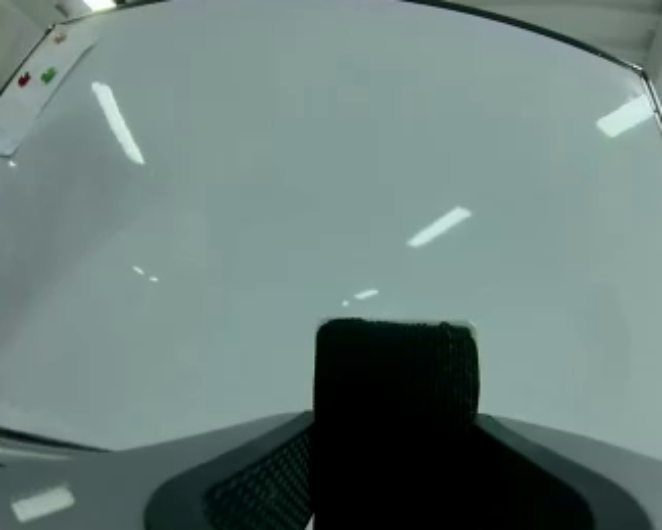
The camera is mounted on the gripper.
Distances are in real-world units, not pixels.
The distance separating pixel (182, 177) and pixel (168, 203) is roughly 3 centimeters.
The distance separating pixel (125, 365) and pixel (262, 328) is roughly 13 centimeters.
The distance separating pixel (276, 91) and pixel (252, 109) is roughly 3 centimeters.
Looking through the camera, pixel (262, 328) is about 24 centimeters away.
